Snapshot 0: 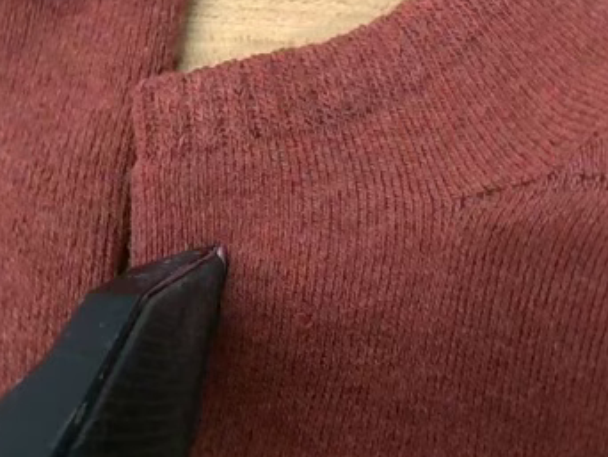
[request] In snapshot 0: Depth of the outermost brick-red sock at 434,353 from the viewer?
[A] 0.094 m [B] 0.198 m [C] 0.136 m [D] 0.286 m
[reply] A
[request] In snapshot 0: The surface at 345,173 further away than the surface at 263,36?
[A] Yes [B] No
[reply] B
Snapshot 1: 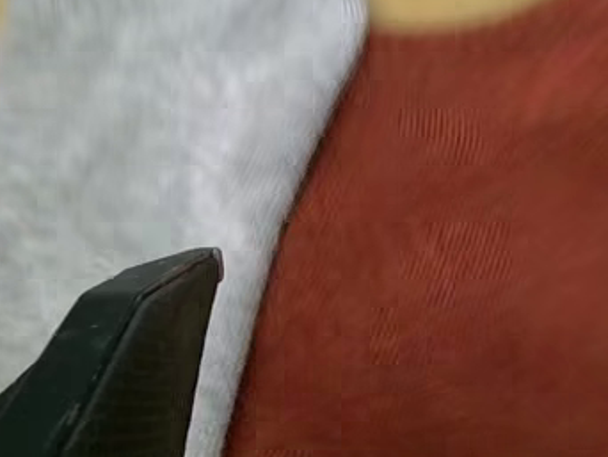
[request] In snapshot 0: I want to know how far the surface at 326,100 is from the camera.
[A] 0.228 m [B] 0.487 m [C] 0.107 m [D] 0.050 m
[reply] C
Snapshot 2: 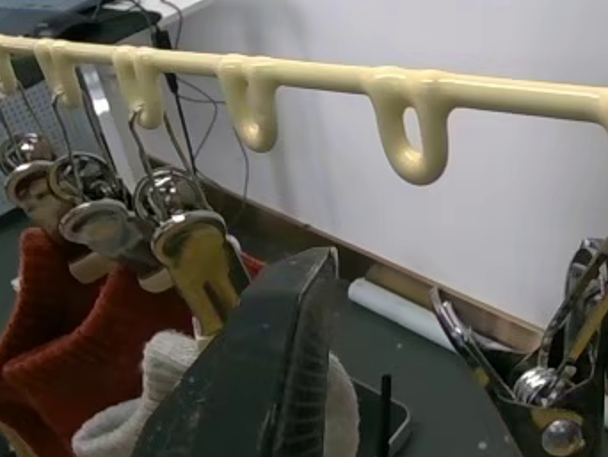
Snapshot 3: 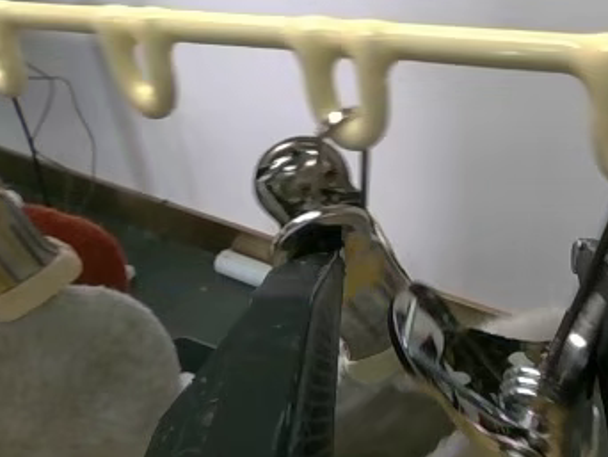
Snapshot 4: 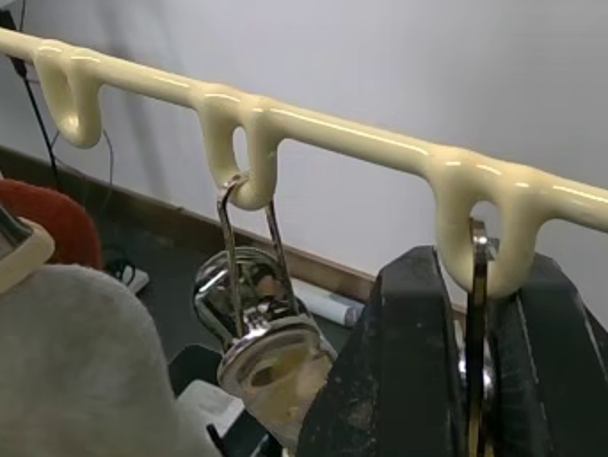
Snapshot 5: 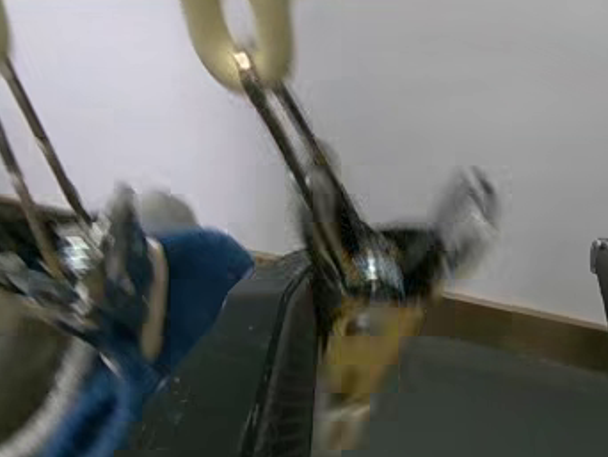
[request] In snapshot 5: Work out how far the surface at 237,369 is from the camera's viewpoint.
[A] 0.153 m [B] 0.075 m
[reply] B
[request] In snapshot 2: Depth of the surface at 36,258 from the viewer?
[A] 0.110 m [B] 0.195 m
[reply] B
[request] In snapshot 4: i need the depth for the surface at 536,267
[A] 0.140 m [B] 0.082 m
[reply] B
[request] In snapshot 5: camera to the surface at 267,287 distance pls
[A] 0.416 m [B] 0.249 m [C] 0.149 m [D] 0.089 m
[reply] D
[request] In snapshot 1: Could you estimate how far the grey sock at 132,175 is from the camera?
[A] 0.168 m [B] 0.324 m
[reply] A
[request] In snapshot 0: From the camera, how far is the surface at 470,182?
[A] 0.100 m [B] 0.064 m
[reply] A
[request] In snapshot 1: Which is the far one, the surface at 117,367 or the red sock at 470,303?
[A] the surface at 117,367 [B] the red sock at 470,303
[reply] B
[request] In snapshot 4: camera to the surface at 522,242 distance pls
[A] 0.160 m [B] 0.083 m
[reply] B
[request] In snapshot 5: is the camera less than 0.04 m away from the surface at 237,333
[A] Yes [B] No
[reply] B
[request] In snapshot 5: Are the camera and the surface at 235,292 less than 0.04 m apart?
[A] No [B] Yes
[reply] A
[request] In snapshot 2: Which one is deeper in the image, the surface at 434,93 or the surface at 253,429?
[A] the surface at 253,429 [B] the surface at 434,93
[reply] B
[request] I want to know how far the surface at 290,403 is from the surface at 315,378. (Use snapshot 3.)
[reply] 0.008 m.
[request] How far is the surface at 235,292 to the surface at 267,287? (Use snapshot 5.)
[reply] 0.004 m.
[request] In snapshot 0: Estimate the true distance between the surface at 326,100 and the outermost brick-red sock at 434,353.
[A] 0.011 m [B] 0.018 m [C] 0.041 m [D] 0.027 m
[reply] C
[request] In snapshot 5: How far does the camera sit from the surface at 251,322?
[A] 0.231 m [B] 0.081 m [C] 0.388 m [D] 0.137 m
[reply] B
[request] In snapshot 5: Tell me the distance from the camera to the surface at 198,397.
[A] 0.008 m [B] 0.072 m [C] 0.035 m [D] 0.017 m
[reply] B
